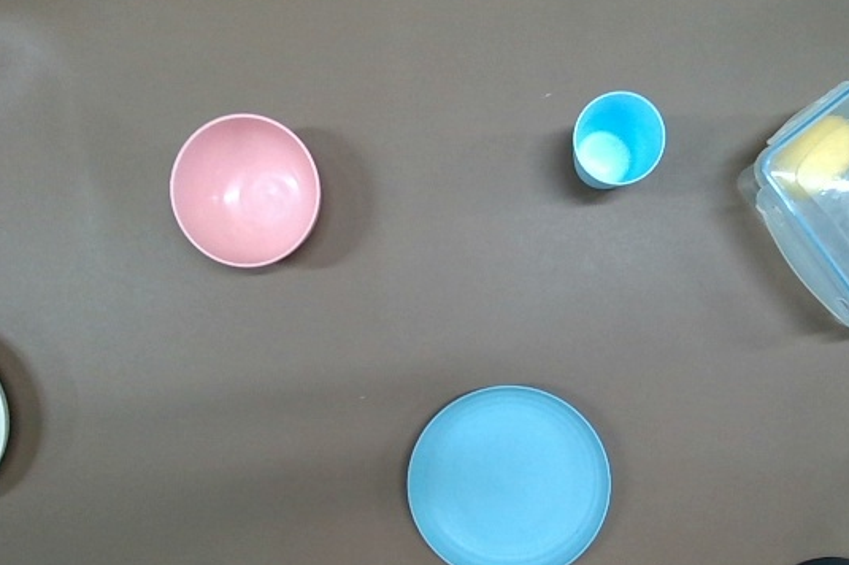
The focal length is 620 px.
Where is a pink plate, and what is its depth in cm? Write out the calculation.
Position in the image: (243, 173)
Edge pixels: (245, 115), (245, 267)
Apparent span = 267 - 115 = 152 px
Actual span ~ 13.8 cm
Distance from the camera = focal length * actual span / apparent span = 620 * 13.8 / 152 = 56.3 cm
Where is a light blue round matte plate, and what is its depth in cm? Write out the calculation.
Position in the image: (508, 472)
Edge pixels: (408, 484), (610, 484)
Apparent span = 610 - 408 = 202 px
Actual span ~ 20.3 cm
Distance from the camera = focal length * actual span / apparent span = 620 * 20.3 / 202 = 62.3 cm
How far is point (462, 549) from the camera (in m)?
0.63
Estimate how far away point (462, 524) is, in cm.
62.8
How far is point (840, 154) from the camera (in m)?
0.55
